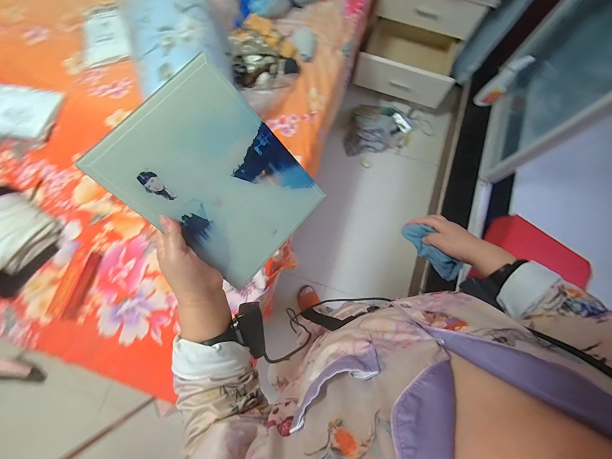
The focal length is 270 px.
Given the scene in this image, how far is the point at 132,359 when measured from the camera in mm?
762

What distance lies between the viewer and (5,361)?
118.9cm

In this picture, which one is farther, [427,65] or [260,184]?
[427,65]

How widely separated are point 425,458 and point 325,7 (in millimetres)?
1315

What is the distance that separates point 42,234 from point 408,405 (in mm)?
1102

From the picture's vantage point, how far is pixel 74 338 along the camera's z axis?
77.6 cm

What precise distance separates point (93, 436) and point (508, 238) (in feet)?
6.96

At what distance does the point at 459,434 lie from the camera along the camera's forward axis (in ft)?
0.55

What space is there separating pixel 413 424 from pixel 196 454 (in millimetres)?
212

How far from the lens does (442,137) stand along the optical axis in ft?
4.88

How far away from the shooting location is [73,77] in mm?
976

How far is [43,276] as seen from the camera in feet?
2.66

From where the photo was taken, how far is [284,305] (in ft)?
4.15

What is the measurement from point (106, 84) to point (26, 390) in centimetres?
141.9

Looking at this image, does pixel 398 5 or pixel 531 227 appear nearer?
pixel 531 227

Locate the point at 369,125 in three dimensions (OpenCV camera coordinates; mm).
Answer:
(333, -548, 1416)

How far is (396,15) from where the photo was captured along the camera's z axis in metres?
1.34

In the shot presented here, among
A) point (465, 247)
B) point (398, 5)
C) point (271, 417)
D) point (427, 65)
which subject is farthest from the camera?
point (427, 65)

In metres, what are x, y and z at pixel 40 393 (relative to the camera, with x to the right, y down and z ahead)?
(-1.243, 0.768, 1.255)

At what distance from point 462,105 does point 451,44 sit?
0.30 metres

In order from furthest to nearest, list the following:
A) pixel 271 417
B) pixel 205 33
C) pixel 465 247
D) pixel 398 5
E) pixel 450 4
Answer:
pixel 398 5, pixel 450 4, pixel 205 33, pixel 465 247, pixel 271 417

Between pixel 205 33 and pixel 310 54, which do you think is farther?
pixel 310 54

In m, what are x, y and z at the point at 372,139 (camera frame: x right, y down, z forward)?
(0.357, -0.482, 1.433)
